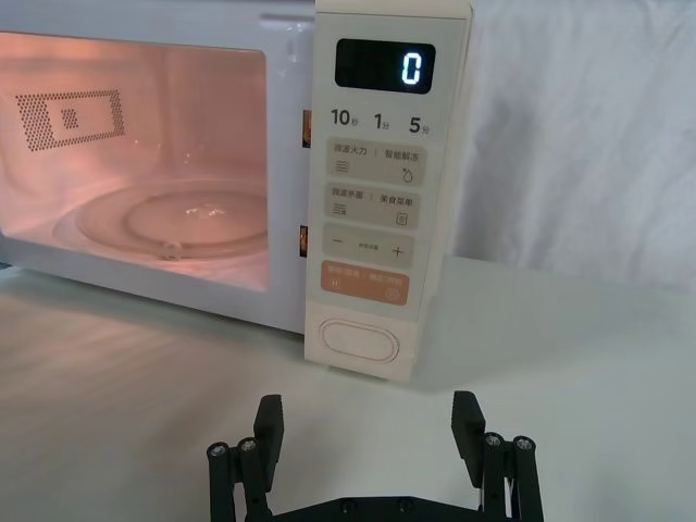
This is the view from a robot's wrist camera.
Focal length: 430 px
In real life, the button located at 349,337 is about 2.3 inches long.
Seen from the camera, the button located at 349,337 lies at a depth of 11.9 inches.
